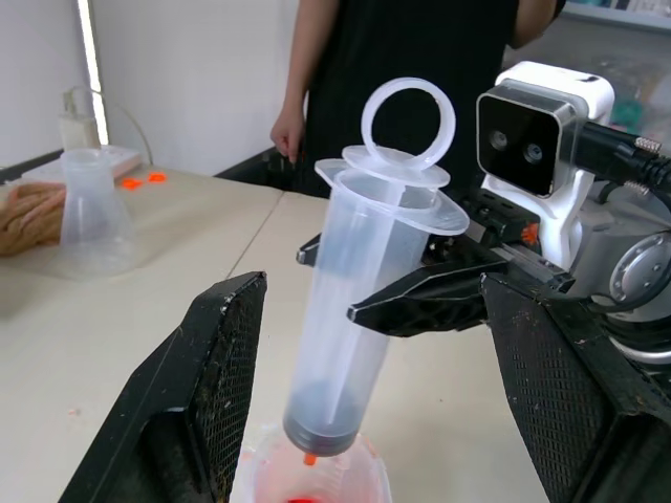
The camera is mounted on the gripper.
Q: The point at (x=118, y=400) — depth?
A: Somewhere near 6.1 cm.
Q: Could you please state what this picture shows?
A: A black robotic gripper holds a large translucent syringe above a clear container with red contents on a pale table, while a person in dark clothing stands behind it.
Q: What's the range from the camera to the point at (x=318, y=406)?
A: 18.2 cm.
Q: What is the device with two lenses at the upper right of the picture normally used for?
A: Capturing images
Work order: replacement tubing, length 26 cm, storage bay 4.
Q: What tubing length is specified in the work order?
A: 26 cm
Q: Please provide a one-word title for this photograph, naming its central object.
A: Syringe
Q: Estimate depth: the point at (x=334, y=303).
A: 15.8 cm from the camera.
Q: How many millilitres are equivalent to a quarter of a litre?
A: 250 millilitres
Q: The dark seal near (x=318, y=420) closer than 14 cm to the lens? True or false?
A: false
